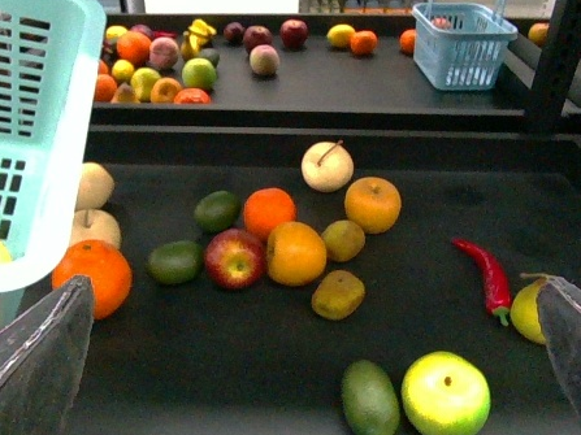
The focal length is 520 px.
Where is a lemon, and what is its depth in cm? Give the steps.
Pixel: (524, 307)
Endpoints: (527, 286), (527, 338)
Apparent span = 338 - 286 = 52 px
True span ≈ 6.2 cm
Distance from the camera = focal length * true span / apparent span = 520 * 6.2 / 52 = 62.0 cm
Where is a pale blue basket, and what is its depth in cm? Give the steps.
Pixel: (460, 56)
Endpoints: (416, 34), (516, 34)
Apparent span = 516 - 416 = 100 px
True span ≈ 26.3 cm
Distance from the camera = focal length * true span / apparent span = 520 * 26.3 / 100 = 136.8 cm
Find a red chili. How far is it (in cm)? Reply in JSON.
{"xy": [495, 283], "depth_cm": 67.0}
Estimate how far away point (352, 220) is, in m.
0.799
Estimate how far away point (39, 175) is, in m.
0.543
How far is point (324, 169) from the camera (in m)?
0.869
